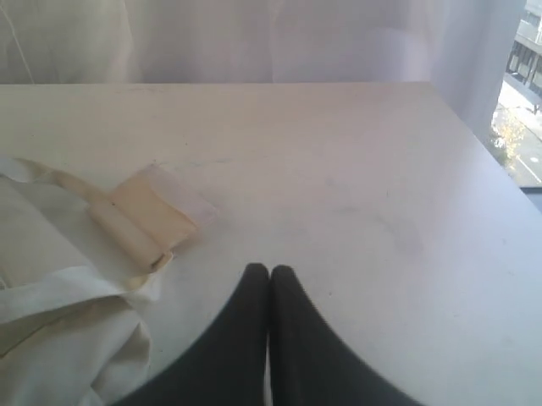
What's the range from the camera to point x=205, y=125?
58.0cm.
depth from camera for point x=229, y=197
43.9cm.
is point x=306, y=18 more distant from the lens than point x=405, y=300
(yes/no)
Yes.
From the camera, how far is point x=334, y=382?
6.6cm.
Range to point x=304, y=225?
39.8cm.
